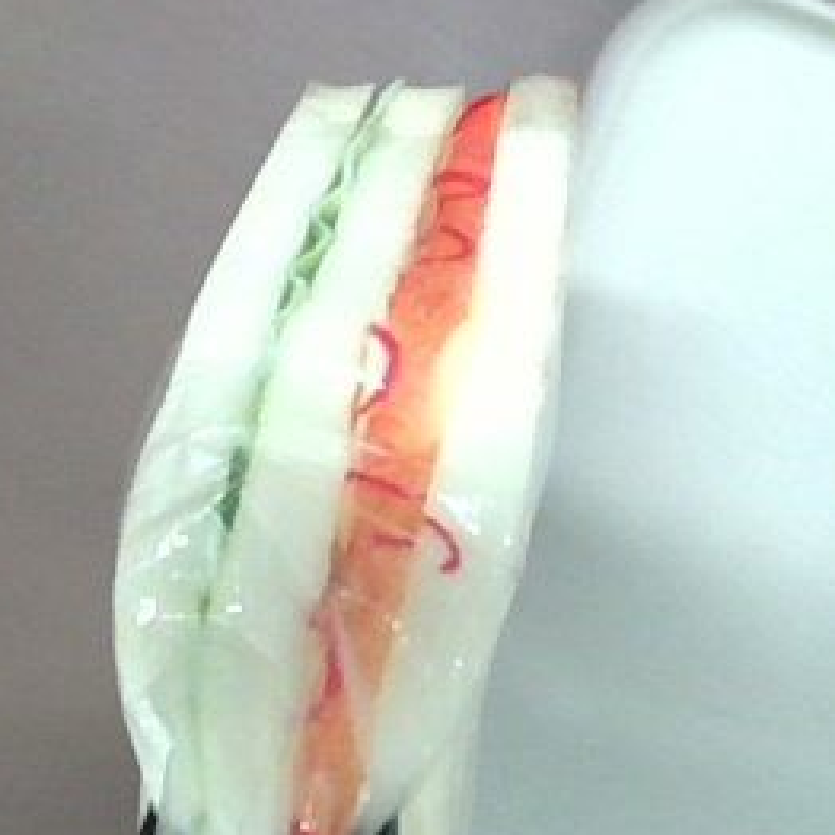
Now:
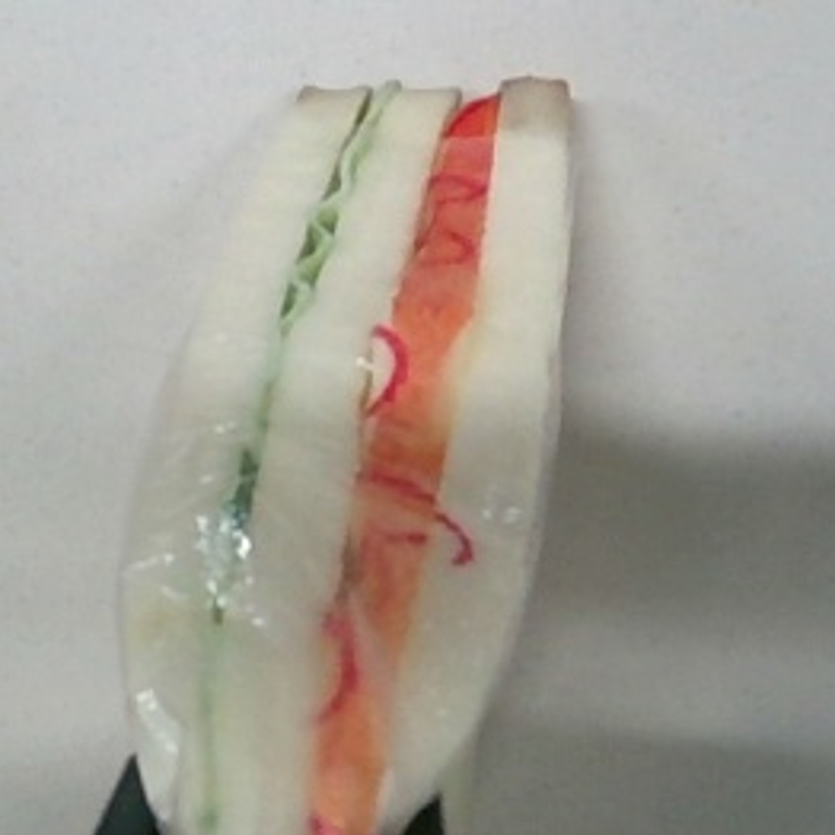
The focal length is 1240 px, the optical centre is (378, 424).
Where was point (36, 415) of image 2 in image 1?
[580, 562]
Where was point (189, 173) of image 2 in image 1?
[730, 440]
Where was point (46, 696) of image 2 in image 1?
[526, 740]
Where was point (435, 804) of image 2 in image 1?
on the gripper
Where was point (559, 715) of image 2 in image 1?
out of view
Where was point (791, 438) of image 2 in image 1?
out of view
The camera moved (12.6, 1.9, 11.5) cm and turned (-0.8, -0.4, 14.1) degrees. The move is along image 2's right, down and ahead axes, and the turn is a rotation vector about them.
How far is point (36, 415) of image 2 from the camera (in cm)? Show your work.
Match in image 1: (580, 562)
Lens distortion: small
Corrected for the turn = (580, 562) rotated by (0.8, 0.4, -14.1) degrees = (614, 490)
Shift in x = 614 − 36 = 578 px
Pixels from centre = 614 − 378 = 236 px
Depth = (focal length × move right − pixels from centre × move ahead) ÷ shift = (1240 × 12.6 − 236 × 11.5) ÷ 578 = (15624 − 2714) ÷ 578 = 12910 ÷ 578 = 22.3 cm
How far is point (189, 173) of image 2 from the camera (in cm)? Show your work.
Match in image 1: (730, 440)
Lens distortion: small
Corrected for the turn = (730, 440) rotated by (0.8, 0.4, -14.1) degrees = (731, 335)
Shift in x = 731 − 189 = 542 px
Pixels from centre = 731 − 378 = 353 px
Depth = (focal length × move right − pixels from centre × move ahead) ÷ shift = (1240 × 12.6 − 353 × 11.5) ÷ 542 = (15624 − 4059.5) ÷ 542 = 11564.5 ÷ 542 = 21.3 cm
